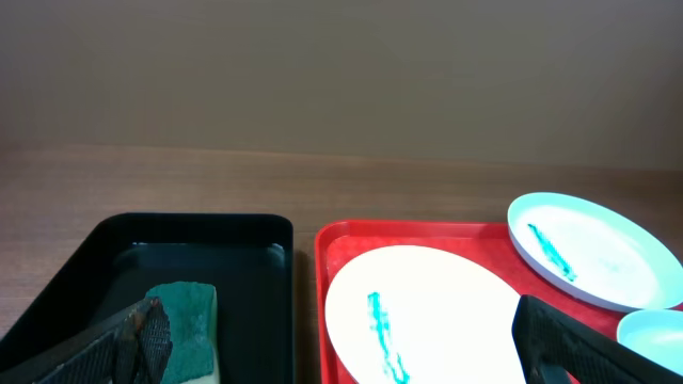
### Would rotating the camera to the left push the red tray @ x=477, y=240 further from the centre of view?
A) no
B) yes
B) yes

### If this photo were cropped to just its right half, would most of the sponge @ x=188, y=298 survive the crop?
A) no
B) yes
A) no

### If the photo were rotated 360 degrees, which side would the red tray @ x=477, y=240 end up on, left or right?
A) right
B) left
A) right

